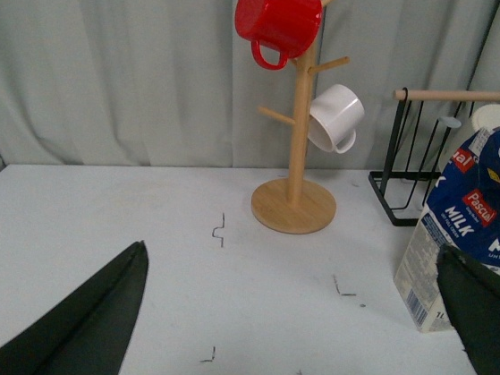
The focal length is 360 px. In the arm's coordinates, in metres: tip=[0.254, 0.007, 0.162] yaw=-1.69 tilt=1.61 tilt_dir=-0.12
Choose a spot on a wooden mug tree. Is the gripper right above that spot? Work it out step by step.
Wooden mug tree: pixel (292, 204)
Going straight down, the gripper lands: below the image
Error right in the image ~ 0.057 m
Error up in the image ~ 0.363 m
Image right, in the arm's axes = (cos(yaw), sin(yaw)) = (cos(-1.69), sin(-1.69)) = (-0.119, -0.993)
Image up, in the arm's axes = (-sin(yaw), cos(yaw)) = (0.993, -0.119)
Move = error right * image right + error up * image up = 0.057 * (-0.119, -0.993) + 0.363 * (0.993, -0.119) = (0.354, -0.100) m
New position = tip + move = (0.254, 0.007) + (0.354, -0.100) = (0.608, -0.093) m
Distance to move = sqrt(0.354**2 + (-0.100)**2) = 0.368 m
Lined up (within 0.02 m)? 0.368 >= 0.02, so no
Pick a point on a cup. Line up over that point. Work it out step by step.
Cup: pixel (277, 14)
Going straight down, the gripper lands: below the image
Error right in the image ~ 0.014 m
Error up in the image ~ 0.302 m
Image right, in the arm's axes = (cos(yaw), sin(yaw)) = (cos(-1.69), sin(-1.69)) = (-0.119, -0.993)
Image up, in the arm's axes = (-sin(yaw), cos(yaw)) = (0.993, -0.119)
Move = error right * image right + error up * image up = 0.014 * (-0.119, -0.993) + 0.302 * (0.993, -0.119) = (0.298, -0.050) m
New position = tip + move = (0.254, 0.007) + (0.298, -0.050) = (0.552, -0.043) m
Distance to move = sqrt(0.298**2 + (-0.050)**2) = 0.302 m
Lined up to begin with (within 0.02 m)? 0.302 >= 0.02, so no
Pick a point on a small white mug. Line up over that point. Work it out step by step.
Small white mug: pixel (337, 111)
Going straight down, the gripper lands: below the image
Error right in the image ~ 0.105 m
Error up in the image ~ 0.367 m
Image right, in the arm's axes = (cos(yaw), sin(yaw)) = (cos(-1.69), sin(-1.69)) = (-0.119, -0.993)
Image up, in the arm's axes = (-sin(yaw), cos(yaw)) = (0.993, -0.119)
Move = error right * image right + error up * image up = 0.105 * (-0.119, -0.993) + 0.367 * (0.993, -0.119) = (0.352, -0.148) m
New position = tip + move = (0.254, 0.007) + (0.352, -0.148) = (0.606, -0.141) m
Distance to move = sqrt(0.352**2 + (-0.148)**2) = 0.382 m
Lined up to begin with (within 0.02 m)? 0.382 >= 0.02, so no
